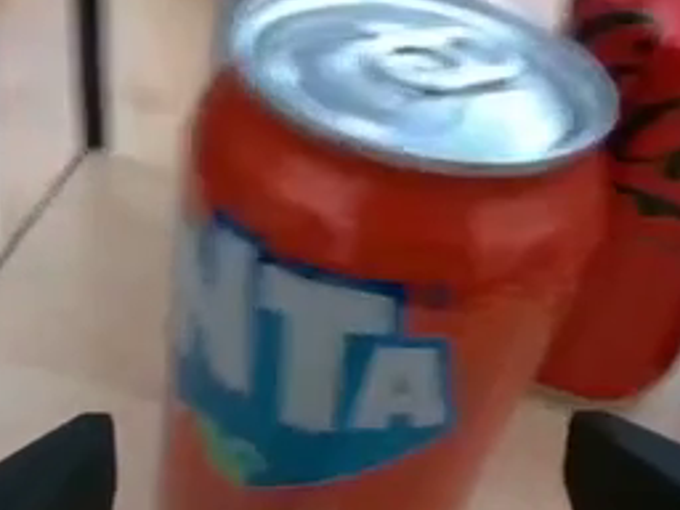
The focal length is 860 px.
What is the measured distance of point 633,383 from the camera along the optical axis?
0.799 ft

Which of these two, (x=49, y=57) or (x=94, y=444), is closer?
(x=94, y=444)

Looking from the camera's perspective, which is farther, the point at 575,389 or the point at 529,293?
the point at 575,389

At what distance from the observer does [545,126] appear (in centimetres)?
12.1

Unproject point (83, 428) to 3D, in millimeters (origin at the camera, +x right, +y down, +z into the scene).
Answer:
(-29, 20, 96)

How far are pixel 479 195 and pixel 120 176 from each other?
20.5cm

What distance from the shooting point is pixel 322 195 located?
111mm

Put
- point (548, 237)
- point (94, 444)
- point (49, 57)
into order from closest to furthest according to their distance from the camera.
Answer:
point (94, 444) < point (548, 237) < point (49, 57)

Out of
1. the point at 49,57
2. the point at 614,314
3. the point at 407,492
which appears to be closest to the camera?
the point at 407,492

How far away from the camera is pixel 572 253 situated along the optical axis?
0.123 meters

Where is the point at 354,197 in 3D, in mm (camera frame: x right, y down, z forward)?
(2, -7, 111)

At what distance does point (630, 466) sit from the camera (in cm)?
9.3

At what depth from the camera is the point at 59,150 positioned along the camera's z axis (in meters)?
0.380

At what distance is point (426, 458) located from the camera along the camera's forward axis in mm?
135

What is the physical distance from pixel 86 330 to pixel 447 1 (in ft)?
0.472

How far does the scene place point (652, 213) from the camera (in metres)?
0.204

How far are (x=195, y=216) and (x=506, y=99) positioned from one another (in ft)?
0.154

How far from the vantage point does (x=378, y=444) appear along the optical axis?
13.0cm

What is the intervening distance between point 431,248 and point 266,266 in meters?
0.022

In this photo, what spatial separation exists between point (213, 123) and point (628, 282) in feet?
0.438

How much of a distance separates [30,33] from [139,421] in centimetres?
31.5

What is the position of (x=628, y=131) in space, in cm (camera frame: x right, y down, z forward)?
(6.3, -2.7, 19.7)
